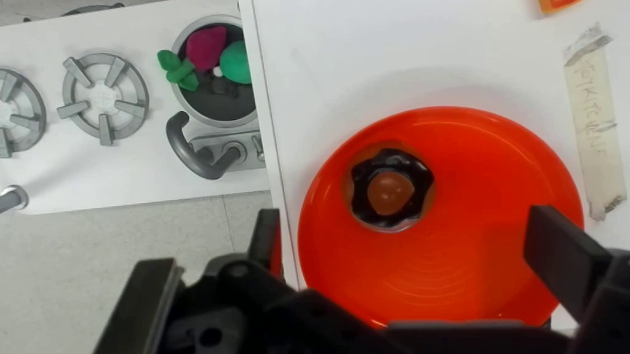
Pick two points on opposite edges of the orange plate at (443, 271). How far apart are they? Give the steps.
Real size ≈ 17.8 cm
Opposite edges: (301, 216), (582, 215)
Apparent size = √((582 − 301)² + (216 − 215)²) = 281 px
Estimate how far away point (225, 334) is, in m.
0.11
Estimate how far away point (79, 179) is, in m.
0.74
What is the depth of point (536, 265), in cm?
15.6
